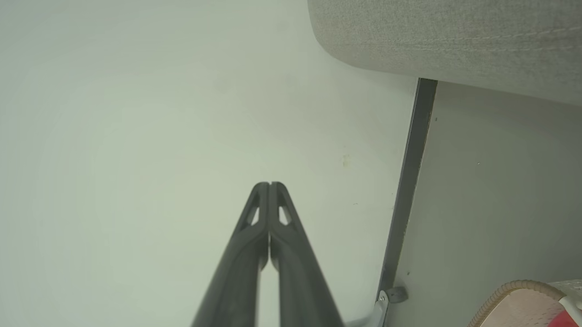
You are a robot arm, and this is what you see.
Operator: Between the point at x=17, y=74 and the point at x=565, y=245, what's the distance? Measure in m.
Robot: Roughly 0.923 meters.
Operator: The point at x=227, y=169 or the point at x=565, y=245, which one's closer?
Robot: The point at x=565, y=245.
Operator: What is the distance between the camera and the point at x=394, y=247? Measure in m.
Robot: Roughly 0.825 meters.
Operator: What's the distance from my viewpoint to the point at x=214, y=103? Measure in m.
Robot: Roughly 0.559 meters.
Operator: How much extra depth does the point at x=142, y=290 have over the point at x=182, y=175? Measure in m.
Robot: Roughly 0.093 meters.
